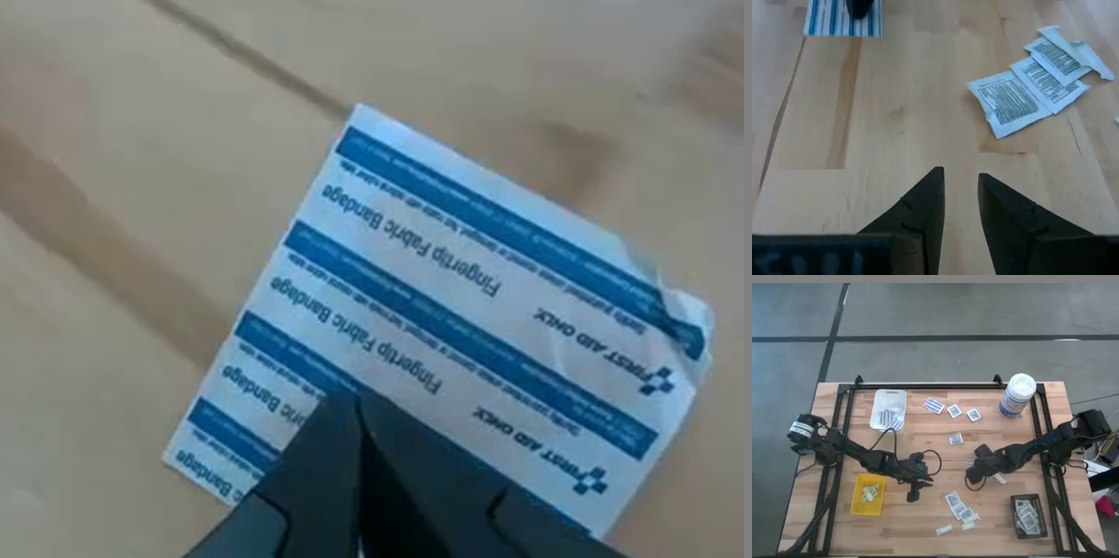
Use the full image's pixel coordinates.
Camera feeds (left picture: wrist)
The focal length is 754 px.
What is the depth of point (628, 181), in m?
0.09
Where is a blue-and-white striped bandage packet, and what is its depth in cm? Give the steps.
Pixel: (456, 349)
Edge pixels: (255, 281), (639, 485)
Size in pixels = √((639 − 255)² + (485 − 281)²) = 435 px
Actual size ≈ 5.3 cm
Distance from the camera = focal length × actual size ÷ size in pixels = 754 × 5.3 ÷ 435 = 9.2 cm
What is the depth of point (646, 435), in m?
0.09
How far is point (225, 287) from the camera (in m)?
0.10
